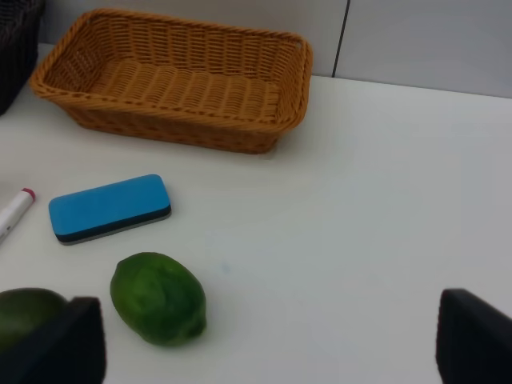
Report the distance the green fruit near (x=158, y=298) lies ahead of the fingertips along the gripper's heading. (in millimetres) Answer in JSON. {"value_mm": 201}
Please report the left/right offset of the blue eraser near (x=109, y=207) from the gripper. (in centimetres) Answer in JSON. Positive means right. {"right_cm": -14}
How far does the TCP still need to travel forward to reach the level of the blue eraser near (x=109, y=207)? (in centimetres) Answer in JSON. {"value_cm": 32}
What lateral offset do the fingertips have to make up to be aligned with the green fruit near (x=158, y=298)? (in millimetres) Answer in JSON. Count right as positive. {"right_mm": -76}
